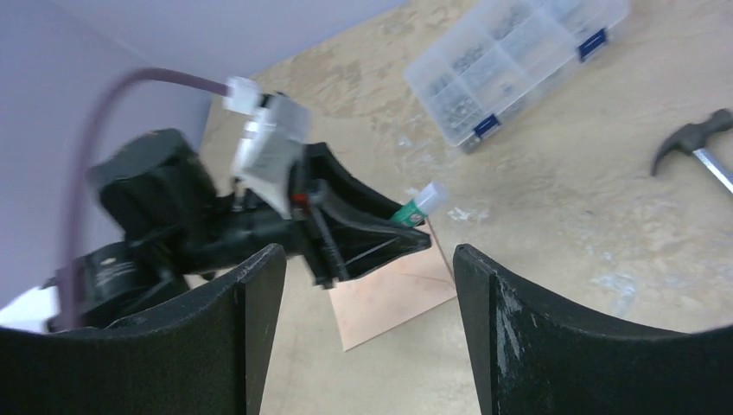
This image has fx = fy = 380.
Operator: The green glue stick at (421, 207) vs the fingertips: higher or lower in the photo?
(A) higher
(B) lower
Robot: (A)
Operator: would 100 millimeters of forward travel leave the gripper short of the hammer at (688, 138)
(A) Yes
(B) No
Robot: (A)
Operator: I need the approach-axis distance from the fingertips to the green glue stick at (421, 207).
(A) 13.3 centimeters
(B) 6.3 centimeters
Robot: (A)
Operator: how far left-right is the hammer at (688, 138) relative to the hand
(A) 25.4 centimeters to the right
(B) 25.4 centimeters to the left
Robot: (A)
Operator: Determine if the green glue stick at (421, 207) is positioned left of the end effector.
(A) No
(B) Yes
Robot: (A)
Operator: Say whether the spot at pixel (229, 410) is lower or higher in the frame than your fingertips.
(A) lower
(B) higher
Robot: (A)
